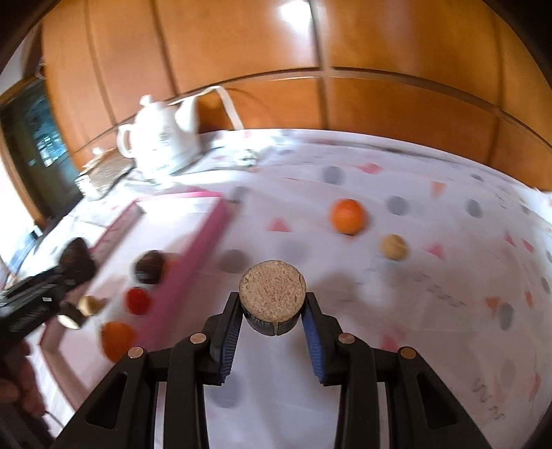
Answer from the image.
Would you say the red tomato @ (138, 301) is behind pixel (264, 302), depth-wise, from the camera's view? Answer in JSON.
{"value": true}
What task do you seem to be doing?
Sorting small round produce between the table and a pink-sided container.
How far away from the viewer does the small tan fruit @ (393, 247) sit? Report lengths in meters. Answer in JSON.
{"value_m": 0.182}
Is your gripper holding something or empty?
Holding something
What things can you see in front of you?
Small round produce, a pink-sided container, a white kettle, a patterned tabletop, a brown padded seat back and gripper fingers
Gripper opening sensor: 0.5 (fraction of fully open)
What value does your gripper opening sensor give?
0.5 of fully open
